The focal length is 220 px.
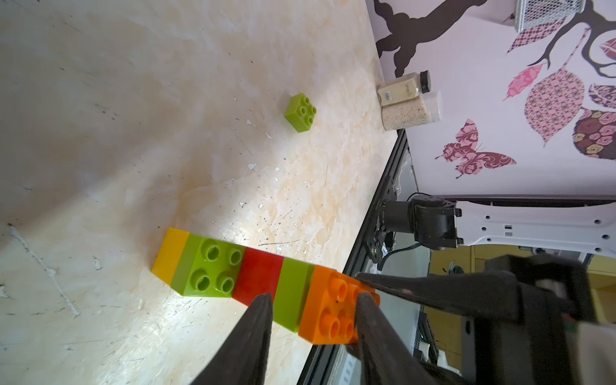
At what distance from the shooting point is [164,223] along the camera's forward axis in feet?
0.531

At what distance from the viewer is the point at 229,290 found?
0.452ft

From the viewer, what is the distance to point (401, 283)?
12.6cm

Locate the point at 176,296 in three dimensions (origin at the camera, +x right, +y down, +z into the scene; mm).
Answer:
(-103, 82, 167)

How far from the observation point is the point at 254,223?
0.226 m

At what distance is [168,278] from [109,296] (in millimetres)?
37

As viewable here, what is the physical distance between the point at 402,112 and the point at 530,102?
30.3 centimetres

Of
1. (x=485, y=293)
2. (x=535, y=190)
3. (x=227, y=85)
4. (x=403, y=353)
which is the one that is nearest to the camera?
(x=403, y=353)

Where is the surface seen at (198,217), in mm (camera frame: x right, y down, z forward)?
(-94, 26, 182)

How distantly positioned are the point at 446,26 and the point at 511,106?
0.240 metres

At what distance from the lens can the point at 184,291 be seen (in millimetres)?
123

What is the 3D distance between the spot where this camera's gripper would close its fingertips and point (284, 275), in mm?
33

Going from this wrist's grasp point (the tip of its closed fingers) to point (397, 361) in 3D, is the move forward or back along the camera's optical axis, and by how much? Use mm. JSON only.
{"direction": "back", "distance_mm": 36}

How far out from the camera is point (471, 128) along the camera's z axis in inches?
23.12

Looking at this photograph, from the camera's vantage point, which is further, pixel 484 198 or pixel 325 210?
pixel 484 198

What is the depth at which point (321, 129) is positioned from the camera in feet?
1.081

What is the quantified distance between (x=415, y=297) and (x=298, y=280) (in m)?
0.066

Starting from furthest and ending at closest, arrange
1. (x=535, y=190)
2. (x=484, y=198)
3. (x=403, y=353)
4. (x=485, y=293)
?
(x=484, y=198), (x=535, y=190), (x=485, y=293), (x=403, y=353)

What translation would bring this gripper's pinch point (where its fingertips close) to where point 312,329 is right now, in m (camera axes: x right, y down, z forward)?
(0.001, 0.015, 0.008)

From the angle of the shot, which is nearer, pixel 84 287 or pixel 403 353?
pixel 403 353

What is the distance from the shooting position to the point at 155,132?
160mm

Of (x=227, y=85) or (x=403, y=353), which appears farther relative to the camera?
(x=227, y=85)

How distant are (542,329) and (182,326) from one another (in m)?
0.221

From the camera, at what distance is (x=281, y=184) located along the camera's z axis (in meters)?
0.260

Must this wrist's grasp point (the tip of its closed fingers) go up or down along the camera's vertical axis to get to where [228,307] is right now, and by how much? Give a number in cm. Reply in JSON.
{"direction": "down", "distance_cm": 5.6}

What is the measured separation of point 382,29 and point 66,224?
668 mm

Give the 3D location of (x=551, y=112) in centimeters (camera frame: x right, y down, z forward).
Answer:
(55.7, -15.6, 49.6)
